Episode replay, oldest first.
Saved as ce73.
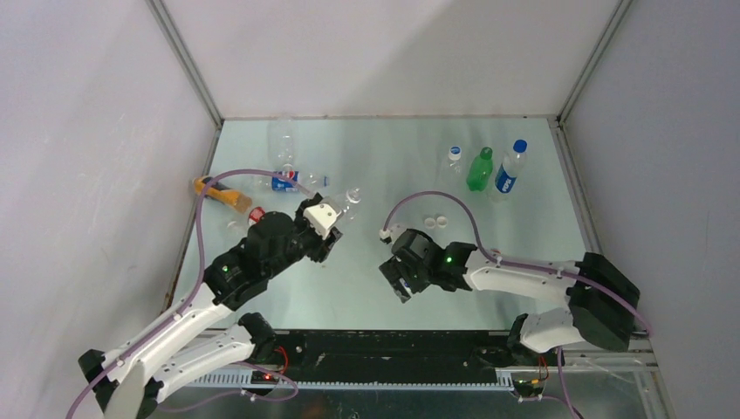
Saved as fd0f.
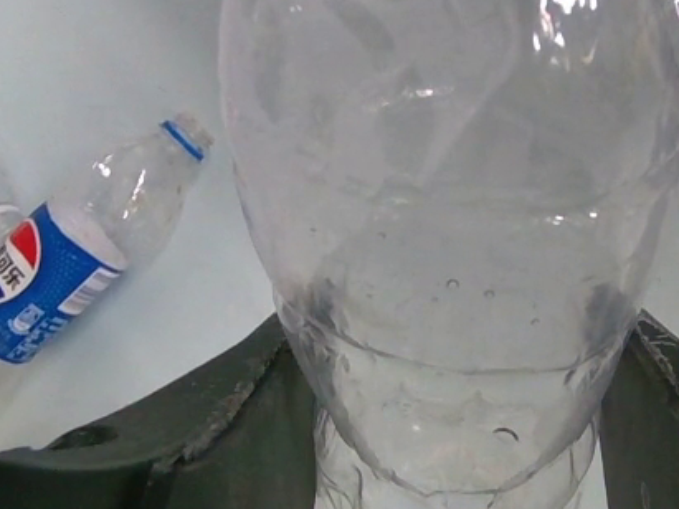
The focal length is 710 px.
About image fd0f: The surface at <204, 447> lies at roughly 3.0 inches from the camera.
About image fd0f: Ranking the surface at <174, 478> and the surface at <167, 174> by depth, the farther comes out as the surface at <167, 174>.
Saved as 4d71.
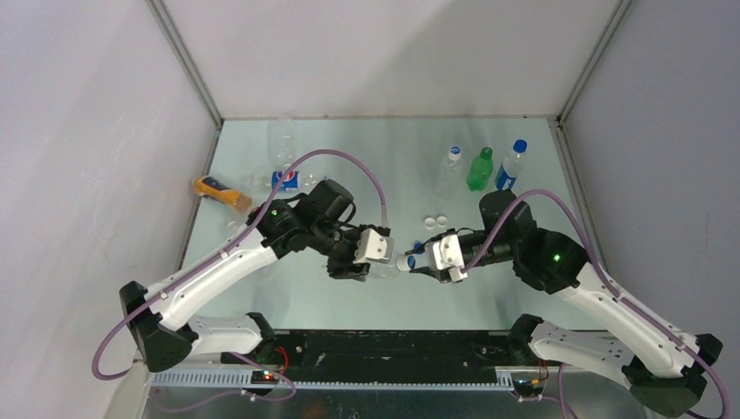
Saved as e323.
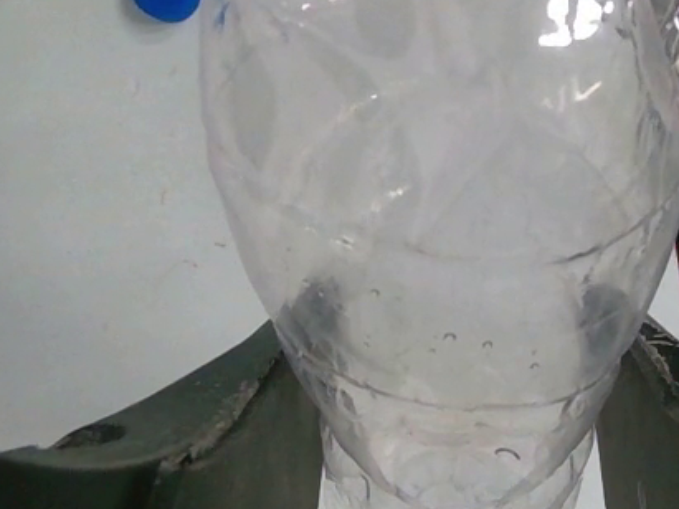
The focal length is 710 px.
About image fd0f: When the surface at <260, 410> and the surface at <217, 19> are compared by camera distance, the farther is the surface at <217, 19>.
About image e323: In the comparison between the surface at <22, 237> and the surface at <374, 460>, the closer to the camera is the surface at <374, 460>.
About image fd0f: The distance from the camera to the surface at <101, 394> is 17.9 inches.
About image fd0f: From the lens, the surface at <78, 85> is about 20.8 inches away.
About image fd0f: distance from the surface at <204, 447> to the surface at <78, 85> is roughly 19.8 inches
